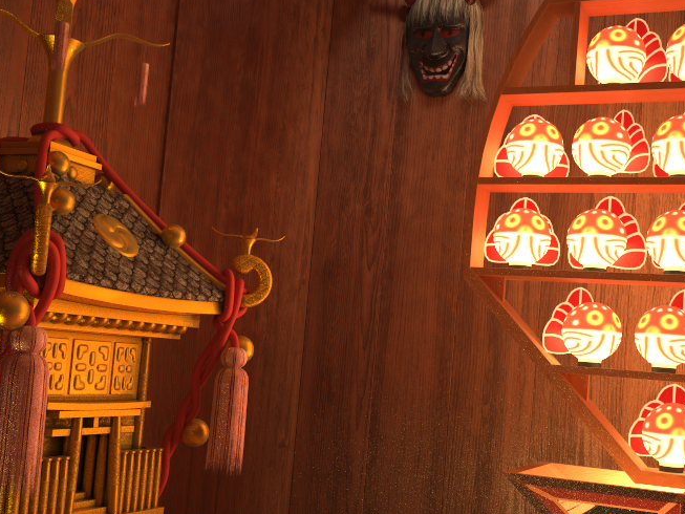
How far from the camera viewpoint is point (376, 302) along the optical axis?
3017 millimetres

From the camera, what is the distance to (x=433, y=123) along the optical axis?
301cm

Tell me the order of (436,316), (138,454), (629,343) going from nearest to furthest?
(138,454)
(629,343)
(436,316)

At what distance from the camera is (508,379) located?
2.78 m

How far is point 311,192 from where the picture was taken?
3136 millimetres

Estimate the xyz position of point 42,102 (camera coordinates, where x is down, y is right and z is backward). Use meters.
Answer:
(-0.33, -0.64, -2.08)

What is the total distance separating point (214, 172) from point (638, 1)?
1214mm

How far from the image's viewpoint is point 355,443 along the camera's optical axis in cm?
298

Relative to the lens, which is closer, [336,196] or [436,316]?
[436,316]

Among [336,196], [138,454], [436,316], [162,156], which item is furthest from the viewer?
[336,196]

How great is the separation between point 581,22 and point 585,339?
762 millimetres

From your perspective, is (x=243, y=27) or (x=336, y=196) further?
(x=336, y=196)

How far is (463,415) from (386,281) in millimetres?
504

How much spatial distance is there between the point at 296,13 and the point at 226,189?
692 millimetres

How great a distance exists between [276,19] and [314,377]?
45.0 inches

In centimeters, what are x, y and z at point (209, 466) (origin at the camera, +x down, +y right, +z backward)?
(38, -24, -171)

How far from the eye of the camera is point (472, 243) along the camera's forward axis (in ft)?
7.34

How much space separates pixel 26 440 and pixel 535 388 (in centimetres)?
179

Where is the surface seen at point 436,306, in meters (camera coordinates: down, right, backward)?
(0.16, 0.30, -2.92)

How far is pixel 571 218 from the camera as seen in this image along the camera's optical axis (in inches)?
109

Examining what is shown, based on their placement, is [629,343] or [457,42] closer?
[629,343]

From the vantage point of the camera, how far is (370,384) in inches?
118

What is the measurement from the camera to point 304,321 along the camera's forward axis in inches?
123
